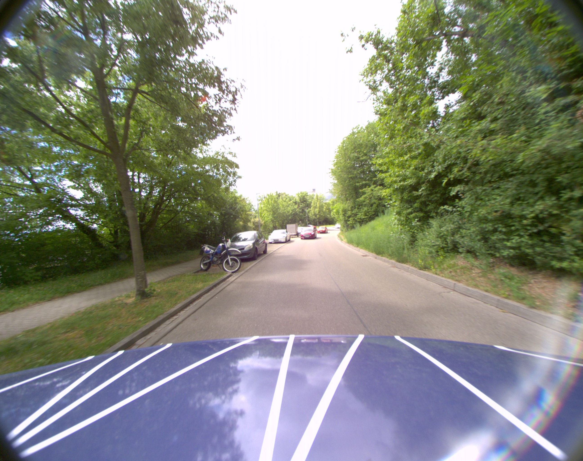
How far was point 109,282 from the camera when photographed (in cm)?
697

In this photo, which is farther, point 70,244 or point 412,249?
point 70,244

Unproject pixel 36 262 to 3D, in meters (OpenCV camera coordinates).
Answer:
(-10.70, 1.23, 8.56)

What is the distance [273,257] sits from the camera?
12.3m

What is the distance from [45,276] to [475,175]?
15.0 m

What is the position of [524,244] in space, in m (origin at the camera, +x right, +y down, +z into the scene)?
(4.22, 0.21, 3.72)

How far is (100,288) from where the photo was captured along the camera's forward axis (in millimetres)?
6395

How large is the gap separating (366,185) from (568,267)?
24168 mm

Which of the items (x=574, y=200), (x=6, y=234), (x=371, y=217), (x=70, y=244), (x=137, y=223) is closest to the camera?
(x=574, y=200)

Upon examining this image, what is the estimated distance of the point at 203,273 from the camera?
26.6 feet

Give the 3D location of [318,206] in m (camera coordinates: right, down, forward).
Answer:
(6.77, -6.76, 52.86)

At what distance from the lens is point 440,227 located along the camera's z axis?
21.0 ft

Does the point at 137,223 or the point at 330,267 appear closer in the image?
the point at 330,267

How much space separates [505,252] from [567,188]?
4.13ft

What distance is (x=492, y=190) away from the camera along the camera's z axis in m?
4.99

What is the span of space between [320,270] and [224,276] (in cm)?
368

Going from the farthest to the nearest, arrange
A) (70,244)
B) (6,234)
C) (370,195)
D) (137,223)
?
(370,195)
(137,223)
(70,244)
(6,234)

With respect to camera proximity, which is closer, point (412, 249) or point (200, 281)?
point (200, 281)

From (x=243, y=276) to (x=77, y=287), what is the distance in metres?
4.83

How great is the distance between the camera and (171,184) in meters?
8.54

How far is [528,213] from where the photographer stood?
11.7ft

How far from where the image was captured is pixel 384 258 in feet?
30.2

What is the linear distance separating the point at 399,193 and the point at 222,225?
570 inches
